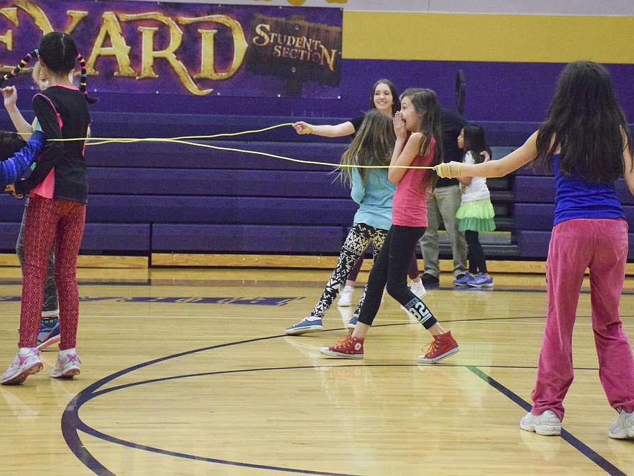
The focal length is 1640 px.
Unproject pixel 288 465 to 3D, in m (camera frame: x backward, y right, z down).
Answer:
(-4.88, -0.08, 0.68)

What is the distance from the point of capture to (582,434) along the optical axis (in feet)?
18.9

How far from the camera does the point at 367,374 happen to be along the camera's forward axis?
7.50m

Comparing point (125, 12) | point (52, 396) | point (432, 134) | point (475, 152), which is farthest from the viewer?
point (125, 12)

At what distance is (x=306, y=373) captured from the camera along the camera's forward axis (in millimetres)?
7535

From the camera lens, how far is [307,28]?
1742 cm

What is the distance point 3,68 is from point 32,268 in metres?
10.5

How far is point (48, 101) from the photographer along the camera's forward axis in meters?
6.79

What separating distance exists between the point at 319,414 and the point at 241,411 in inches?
11.4

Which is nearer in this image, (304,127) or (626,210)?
(304,127)

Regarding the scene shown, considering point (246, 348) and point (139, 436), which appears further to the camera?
point (246, 348)

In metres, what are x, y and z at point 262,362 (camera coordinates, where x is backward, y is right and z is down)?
(-7.98, -0.26, 0.60)

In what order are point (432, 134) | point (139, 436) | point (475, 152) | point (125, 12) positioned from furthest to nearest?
1. point (125, 12)
2. point (475, 152)
3. point (432, 134)
4. point (139, 436)

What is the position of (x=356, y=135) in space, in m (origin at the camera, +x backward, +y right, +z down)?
(-9.45, 0.23, -0.59)

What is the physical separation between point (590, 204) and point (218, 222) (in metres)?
11.1

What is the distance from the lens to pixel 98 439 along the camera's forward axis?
5.33 meters

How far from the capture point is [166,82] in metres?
17.4

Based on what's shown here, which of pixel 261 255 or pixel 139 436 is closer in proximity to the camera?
pixel 139 436

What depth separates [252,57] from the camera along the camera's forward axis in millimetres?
17405

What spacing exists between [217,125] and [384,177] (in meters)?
7.38

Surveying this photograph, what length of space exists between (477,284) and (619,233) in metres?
8.70

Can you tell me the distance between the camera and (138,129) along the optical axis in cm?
1651

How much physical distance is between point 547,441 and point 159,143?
37.1ft
